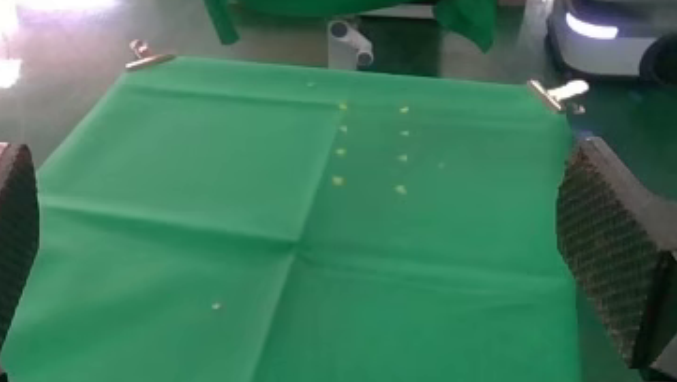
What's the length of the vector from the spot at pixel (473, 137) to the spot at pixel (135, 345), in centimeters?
Roughly 47.5 centimeters.

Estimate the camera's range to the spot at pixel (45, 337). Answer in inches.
It's 27.1 inches away.

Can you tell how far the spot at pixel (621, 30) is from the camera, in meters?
Roughly 2.073 meters from the viewpoint.

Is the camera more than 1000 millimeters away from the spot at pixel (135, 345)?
No.

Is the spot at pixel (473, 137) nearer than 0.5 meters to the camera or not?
No.

